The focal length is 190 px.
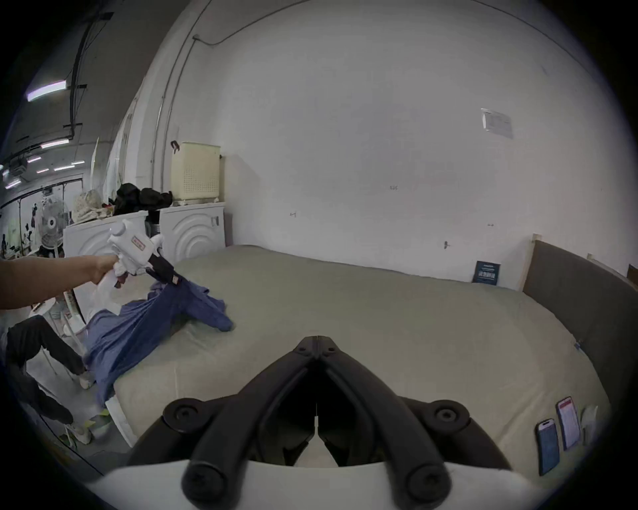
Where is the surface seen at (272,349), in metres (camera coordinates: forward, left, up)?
(0.416, 0.114, -0.230)

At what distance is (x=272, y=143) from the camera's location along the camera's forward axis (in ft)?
3.903

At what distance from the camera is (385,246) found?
105.9cm

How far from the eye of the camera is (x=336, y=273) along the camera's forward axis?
947 millimetres

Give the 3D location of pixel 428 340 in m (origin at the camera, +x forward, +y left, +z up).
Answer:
(0.441, -0.309, -0.239)

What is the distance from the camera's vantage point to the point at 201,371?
0.313 m

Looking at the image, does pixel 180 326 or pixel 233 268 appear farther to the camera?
pixel 233 268

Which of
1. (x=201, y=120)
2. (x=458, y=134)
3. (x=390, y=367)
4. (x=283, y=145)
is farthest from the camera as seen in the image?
(x=201, y=120)

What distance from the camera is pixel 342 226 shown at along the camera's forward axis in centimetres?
114.1

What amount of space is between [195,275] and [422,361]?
0.970 m

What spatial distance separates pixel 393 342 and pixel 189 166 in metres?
1.625

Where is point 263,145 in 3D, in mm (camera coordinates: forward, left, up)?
(1222, 415, 825)

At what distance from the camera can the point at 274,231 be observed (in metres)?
1.355

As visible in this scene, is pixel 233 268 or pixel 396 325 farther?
pixel 233 268

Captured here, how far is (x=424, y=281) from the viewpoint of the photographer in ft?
2.834

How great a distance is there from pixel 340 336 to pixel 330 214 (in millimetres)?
825

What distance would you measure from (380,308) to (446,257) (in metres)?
0.625

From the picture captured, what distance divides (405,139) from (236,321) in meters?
1.174

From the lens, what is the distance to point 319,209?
1.174 metres

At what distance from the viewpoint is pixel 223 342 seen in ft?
1.360

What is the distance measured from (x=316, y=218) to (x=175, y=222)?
94.0cm

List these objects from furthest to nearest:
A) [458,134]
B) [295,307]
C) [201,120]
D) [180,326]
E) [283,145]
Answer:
[201,120], [283,145], [458,134], [295,307], [180,326]

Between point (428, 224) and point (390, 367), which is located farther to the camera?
point (428, 224)
